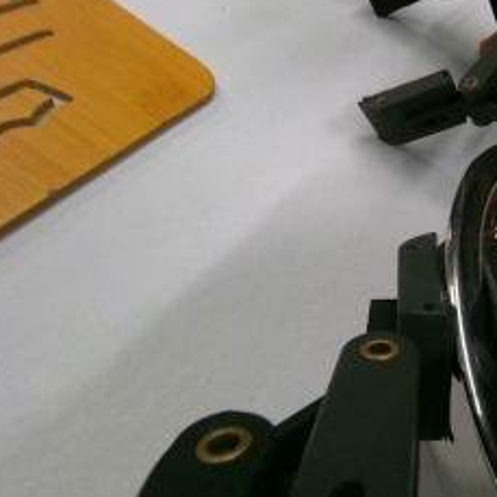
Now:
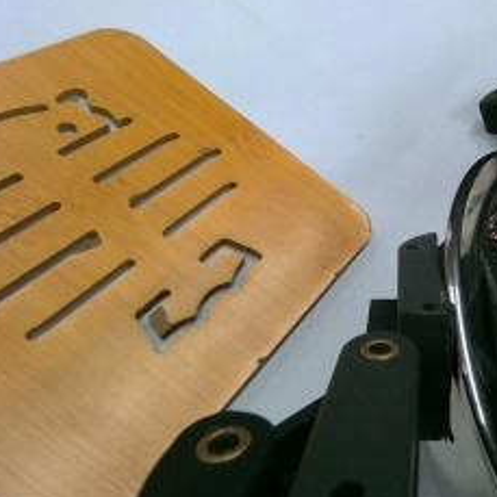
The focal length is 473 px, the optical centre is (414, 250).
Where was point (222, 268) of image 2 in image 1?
[20, 105]
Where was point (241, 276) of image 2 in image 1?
[43, 115]
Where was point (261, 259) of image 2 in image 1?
[71, 101]
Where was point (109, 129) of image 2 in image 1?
out of view
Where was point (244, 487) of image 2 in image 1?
on the gripper
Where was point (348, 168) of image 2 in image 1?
[200, 33]
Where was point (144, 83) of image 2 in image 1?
out of view
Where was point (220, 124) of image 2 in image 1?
out of view
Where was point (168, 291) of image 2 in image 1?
out of view
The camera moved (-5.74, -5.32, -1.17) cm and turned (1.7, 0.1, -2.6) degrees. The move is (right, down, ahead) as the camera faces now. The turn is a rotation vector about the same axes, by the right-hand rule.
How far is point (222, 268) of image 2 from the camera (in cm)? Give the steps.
Same point in image 1: (20, 105)
Lens distortion: too large to triangulate
Estimated depth ~ 16.1 cm
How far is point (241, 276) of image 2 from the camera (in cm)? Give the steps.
Same point in image 1: (43, 115)
Lens distortion: small
Corrected for the turn = (43, 115) rotated by (-1.7, -0.1, 2.6) degrees = (51, 113)
Shift in x = 51 - 241 = -190 px
Pixels from centre = 51 - 414 = -363 px
Depth = (focal length * move right - pixels from centre * move ahead) / shift = (473 * (-5.74) - (-363) * (-1.17)) / (-190) = (-2715.02 - 424.71) / (-190) = -3139.73 / (-190) = 16.5 cm
